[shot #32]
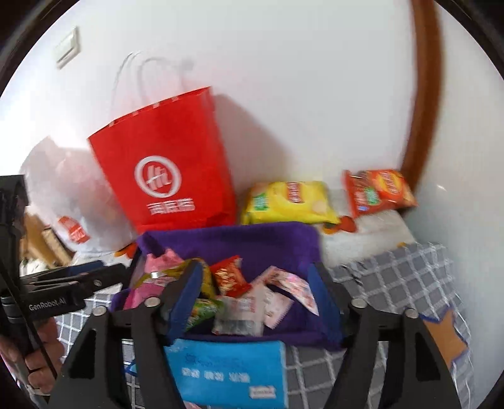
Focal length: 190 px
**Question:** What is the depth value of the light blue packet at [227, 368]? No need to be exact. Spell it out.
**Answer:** sixteen centimetres

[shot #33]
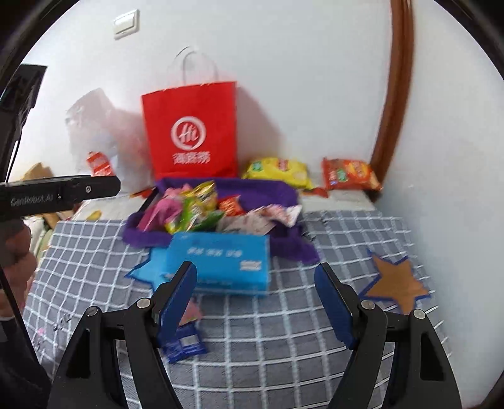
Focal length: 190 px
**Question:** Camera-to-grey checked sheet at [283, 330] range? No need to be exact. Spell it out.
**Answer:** twenty-four centimetres

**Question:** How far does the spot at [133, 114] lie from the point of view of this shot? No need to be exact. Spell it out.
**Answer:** forty-five centimetres

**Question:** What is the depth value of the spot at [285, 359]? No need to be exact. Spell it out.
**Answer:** twenty centimetres

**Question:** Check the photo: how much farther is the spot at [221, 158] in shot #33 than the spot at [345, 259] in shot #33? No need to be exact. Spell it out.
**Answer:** thirteen centimetres

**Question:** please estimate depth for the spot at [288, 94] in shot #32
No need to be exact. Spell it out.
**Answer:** thirty-two centimetres

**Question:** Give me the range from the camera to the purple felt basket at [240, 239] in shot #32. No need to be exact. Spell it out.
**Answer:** thirty-six centimetres

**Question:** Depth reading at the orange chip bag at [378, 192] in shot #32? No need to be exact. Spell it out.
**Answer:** thirty-eight centimetres

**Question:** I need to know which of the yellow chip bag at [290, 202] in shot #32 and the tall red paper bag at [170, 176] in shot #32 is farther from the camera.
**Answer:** the yellow chip bag

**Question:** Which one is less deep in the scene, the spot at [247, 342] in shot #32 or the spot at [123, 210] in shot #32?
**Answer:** the spot at [247, 342] in shot #32

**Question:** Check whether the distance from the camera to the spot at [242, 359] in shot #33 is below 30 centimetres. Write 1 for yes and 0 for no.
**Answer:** 1

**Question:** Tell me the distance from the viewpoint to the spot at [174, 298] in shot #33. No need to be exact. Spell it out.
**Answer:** eight centimetres

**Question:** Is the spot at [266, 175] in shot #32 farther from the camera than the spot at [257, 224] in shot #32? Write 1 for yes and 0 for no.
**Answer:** 1

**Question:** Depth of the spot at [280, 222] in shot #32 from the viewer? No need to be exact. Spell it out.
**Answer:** thirty-six centimetres

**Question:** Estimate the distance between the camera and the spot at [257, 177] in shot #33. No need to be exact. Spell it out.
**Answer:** fifty centimetres

